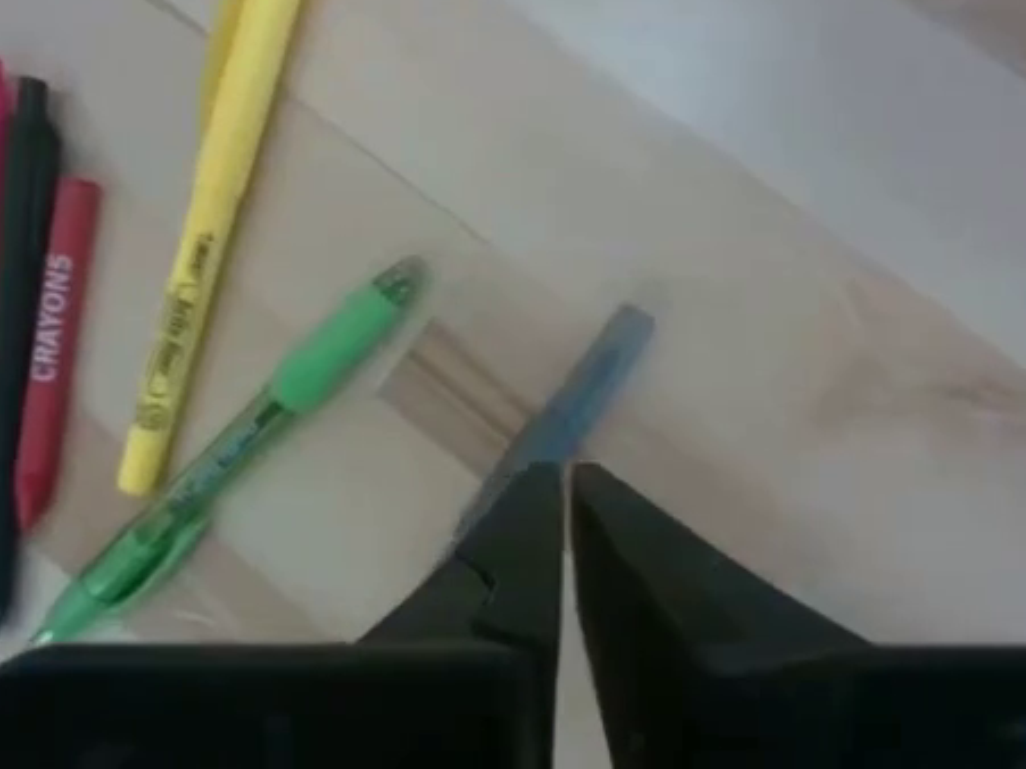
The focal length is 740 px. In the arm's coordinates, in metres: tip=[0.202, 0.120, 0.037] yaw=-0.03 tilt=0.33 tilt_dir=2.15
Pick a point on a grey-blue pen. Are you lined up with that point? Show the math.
Grey-blue pen: pixel (565, 412)
Where the gripper would land: (590, 426)
Gap right in the picture ~ -0.005 m
Gap up in the picture ~ 0.003 m
Picture right, in the arm's axes = (cos(yaw), sin(yaw)) = (cos(-0.03), sin(-0.03)) = (1.000, -0.030)
Picture up, in the arm's axes = (-sin(yaw), cos(yaw)) = (0.030, 1.000)
Move = gap right * picture right + gap up * picture up = -0.005 * (1.000, -0.030) + 0.003 * (0.030, 1.000) = (-0.005, 0.003) m
Target = tip + move = (0.202, 0.120) + (-0.005, 0.003) = (0.197, 0.123) m
Length of the move = sqrt((-0.005)**2 + 0.003**2) = 0.006 m
Lined up (within 0.02 m)? 0.006 < 0.02, so yes
